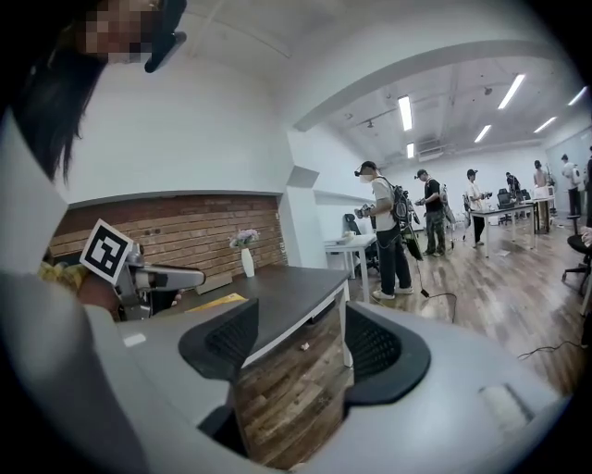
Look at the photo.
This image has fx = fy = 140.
how far the desk located at (287, 291) from the spot at (204, 304)
Round it. If something is missing from the image, reply none.
Answer: 0.4 meters
From this vantage point, how far off is the spot at (266, 305)? Round it.
Answer: 0.5 meters
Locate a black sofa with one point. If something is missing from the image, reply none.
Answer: none
Between the spot at (357, 118) and the spot at (329, 142), how far is it? Round it.
Answer: 0.9 meters
